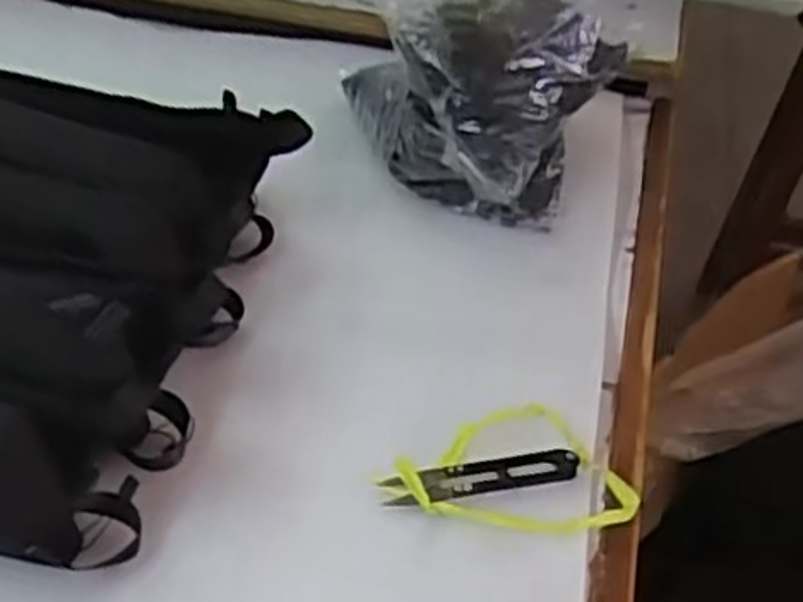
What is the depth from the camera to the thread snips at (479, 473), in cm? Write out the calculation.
Edge pixels: (382, 487), (578, 456)
Actual size parallel to the image plane ≈ 10.2 cm
Apparent size = √((578 - 382)² + (487 - 456)²) = 198 px
Focal length ≈ 1090 px
Distance = focal length · actual size / apparent size = 1090 · 10.2 / 198 = 56.2 cm
